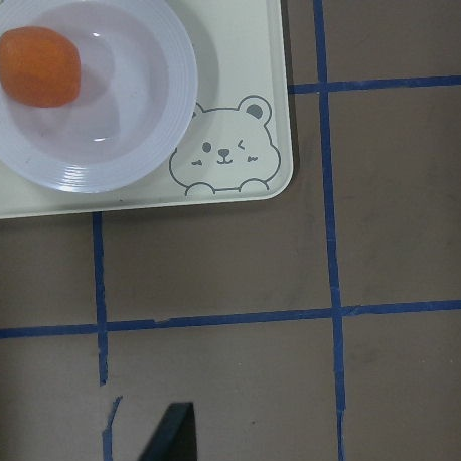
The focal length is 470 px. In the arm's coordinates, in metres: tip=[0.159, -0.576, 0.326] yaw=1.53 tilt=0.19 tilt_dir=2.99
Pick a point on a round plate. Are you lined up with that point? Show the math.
Round plate: at (93, 145)
Where the gripper would land: (306, 320)
Error right in the image ≈ -0.219 m
Error up in the image ≈ 0.186 m
Image right, in the arm's axes = (cos(yaw), sin(yaw)) = (cos(1.53), sin(1.53)) = (0.041, 0.999)
Image up, in the arm's axes = (-sin(yaw), cos(yaw)) = (-0.999, 0.041)
Move = error right · image right + error up · image up = -0.219 · (0.041, 0.999) + 0.186 · (-0.999, 0.041) = (-0.195, -0.211) m
Goal = tip + move = (0.159, -0.576) + (-0.195, -0.211) = (-0.036, -0.787) m
Length of the move = √((-0.195)² + (-0.211)²) = 0.287 m
Lined up (within 0.02 m)? 0.287 ≥ 0.02, so no
